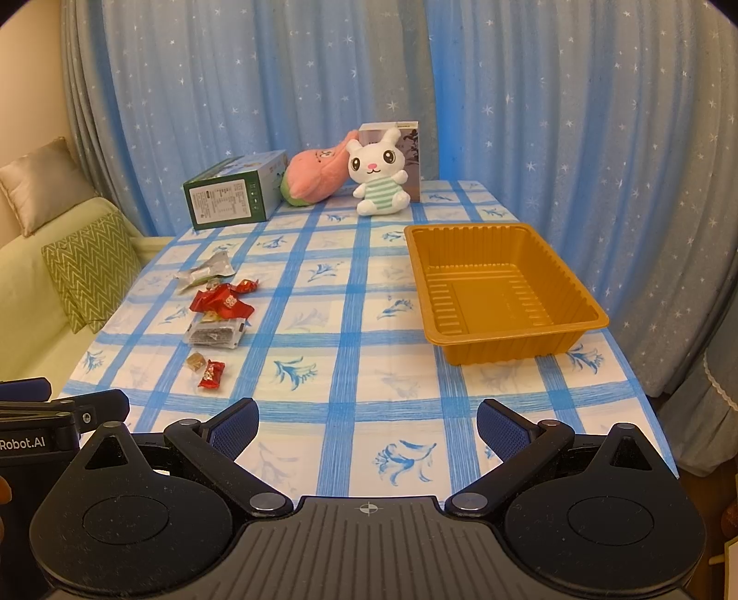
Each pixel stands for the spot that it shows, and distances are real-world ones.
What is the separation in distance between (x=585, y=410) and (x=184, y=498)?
375 millimetres

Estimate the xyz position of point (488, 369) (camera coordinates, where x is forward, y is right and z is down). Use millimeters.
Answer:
(371, 137, 56)

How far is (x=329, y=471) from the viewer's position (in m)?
0.292

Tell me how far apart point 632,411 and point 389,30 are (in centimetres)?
93.4

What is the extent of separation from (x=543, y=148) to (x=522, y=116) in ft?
0.347

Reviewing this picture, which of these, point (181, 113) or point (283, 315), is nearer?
point (283, 315)

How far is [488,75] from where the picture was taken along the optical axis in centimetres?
70.7

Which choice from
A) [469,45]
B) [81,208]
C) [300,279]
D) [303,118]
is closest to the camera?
[300,279]

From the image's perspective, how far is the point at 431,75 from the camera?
743 mm

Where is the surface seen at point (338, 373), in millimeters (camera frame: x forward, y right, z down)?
(389, -32, 61)

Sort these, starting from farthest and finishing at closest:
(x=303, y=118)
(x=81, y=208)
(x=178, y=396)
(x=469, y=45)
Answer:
(x=81, y=208)
(x=303, y=118)
(x=469, y=45)
(x=178, y=396)

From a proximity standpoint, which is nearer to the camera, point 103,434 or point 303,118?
point 103,434

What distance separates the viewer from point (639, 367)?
3.515 ft

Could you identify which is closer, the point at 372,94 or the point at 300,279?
the point at 300,279

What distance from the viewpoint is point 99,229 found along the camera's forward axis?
1051 mm

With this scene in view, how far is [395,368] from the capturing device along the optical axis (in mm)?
387

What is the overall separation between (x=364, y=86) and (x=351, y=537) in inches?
40.54

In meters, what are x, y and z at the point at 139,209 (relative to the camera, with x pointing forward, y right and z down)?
(1.308, -1.063, -0.512)

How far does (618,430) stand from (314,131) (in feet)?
3.561

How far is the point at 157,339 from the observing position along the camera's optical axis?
0.458 meters

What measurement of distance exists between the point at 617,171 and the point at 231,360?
1071 millimetres

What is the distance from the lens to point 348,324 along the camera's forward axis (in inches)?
17.89

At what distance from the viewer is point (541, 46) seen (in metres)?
0.600
